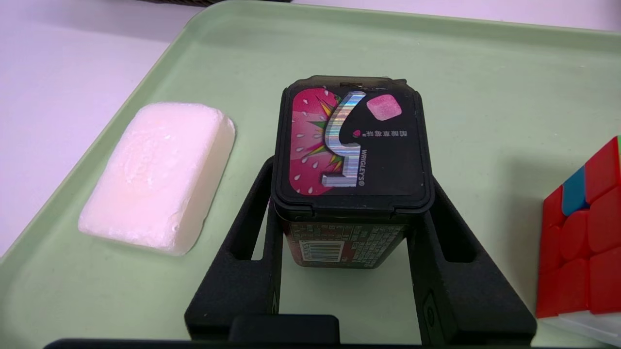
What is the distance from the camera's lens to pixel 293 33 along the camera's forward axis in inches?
9.45

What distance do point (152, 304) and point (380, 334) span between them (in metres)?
0.115

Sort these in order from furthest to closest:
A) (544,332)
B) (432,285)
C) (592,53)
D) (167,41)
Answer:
(167,41) → (592,53) → (544,332) → (432,285)

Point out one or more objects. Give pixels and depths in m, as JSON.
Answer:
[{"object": "small black packet", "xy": [351, 146], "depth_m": 0.096}, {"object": "white soap bar", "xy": [160, 175], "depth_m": 0.164}, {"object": "puzzle cube", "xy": [582, 232], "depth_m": 0.108}]

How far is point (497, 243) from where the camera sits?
0.144 m

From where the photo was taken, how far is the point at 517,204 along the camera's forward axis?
151mm

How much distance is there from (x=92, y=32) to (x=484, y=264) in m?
0.373

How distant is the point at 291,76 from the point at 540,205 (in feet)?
0.539

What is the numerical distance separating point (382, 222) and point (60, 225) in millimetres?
204

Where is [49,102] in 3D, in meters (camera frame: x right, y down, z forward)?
(-0.220, -0.062, 0.260)

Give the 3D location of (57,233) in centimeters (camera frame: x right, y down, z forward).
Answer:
(-15.7, 3.5, 19.1)

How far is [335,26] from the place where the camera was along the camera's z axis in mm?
234

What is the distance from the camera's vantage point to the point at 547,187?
0.498ft

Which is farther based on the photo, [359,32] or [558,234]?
[359,32]

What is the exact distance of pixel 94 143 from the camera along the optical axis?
0.208 meters

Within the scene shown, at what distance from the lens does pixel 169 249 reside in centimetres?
15.3

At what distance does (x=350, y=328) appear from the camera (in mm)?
139

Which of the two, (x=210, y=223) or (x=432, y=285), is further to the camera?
(x=210, y=223)
